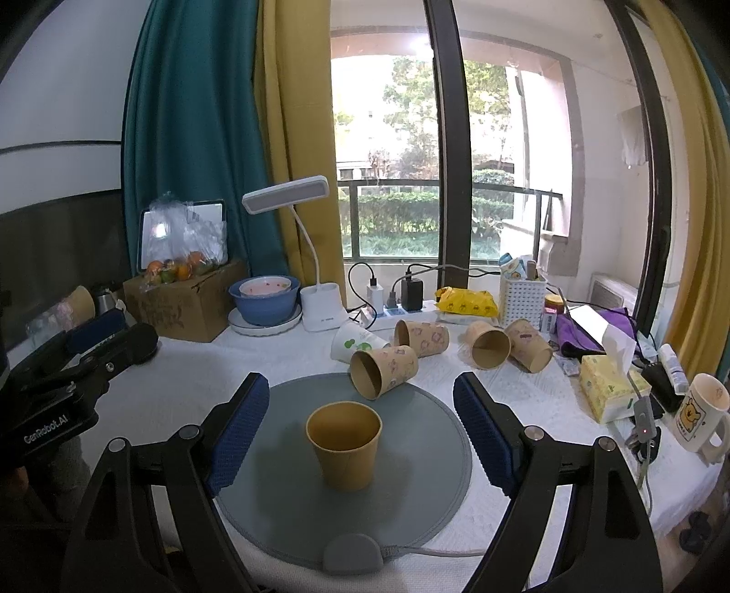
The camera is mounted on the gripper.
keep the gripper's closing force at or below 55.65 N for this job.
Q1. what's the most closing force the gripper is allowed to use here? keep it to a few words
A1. 55.65 N

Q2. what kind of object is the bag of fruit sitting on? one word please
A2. box

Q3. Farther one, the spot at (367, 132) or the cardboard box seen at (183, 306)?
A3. The spot at (367, 132).

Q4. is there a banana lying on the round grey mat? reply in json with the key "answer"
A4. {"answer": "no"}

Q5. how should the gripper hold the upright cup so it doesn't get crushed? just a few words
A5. gently, by its sides

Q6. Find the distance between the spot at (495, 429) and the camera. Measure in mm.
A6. 77 millimeters.

